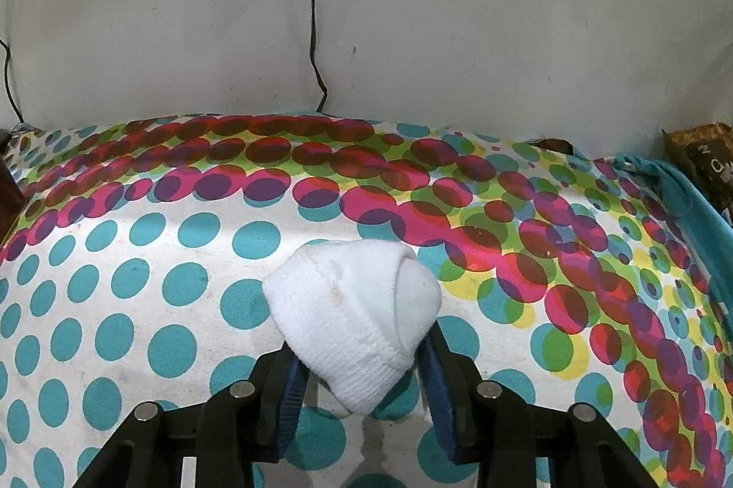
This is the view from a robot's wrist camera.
Turning the photo upside down by flipping it top to bottom, on which side would the dotted cloth near (98,308) appear, left or right?
left
To move the dotted cloth near (98,308) toward the frame edge it is already nearest, should the wrist yaw left or right?
right
